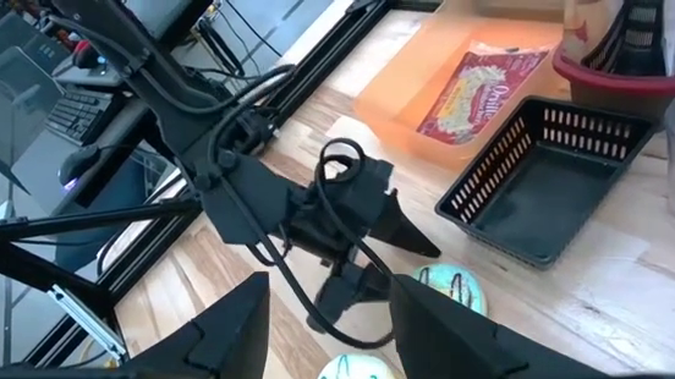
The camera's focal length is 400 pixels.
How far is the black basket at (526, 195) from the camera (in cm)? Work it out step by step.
True span ≈ 15.6 cm
Edge pixels: (488, 243), (591, 109)
Apparent span = √((591 − 488)² + (243 − 109)²) = 169 px
Distance = focal length × true span ÷ apparent span = 400 × 15.6 ÷ 169 = 36.9 cm
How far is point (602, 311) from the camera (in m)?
0.32
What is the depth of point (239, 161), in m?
0.30
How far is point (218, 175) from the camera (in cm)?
29.4
